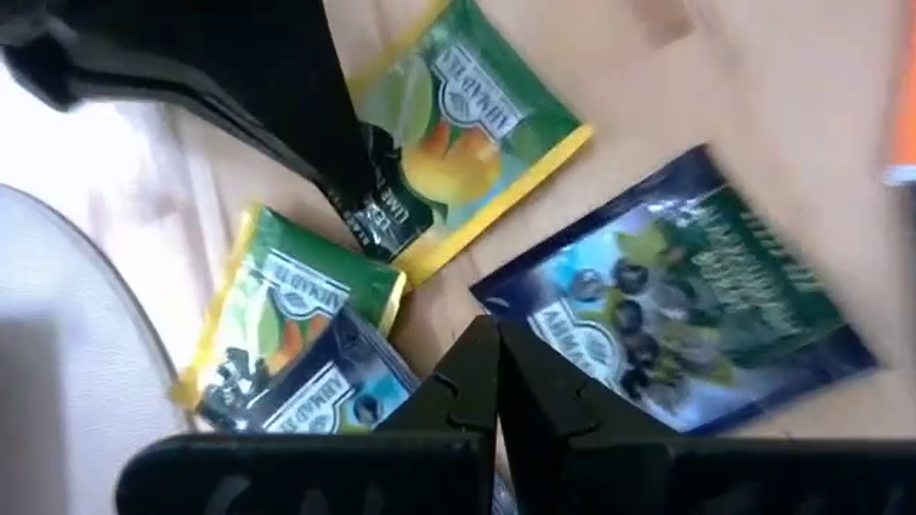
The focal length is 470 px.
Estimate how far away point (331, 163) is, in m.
0.132
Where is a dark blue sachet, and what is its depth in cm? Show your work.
Location: (687, 315)
Edge pixels: (601, 207), (735, 426)
Apparent size = √((735 - 601)² + (426 - 207)²) = 257 px
Real size ≈ 6.2 cm
Depth = focal length · real size / apparent size = 470 · 6.2 / 257 = 11.3 cm
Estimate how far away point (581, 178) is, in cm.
13.0
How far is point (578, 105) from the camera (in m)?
0.132
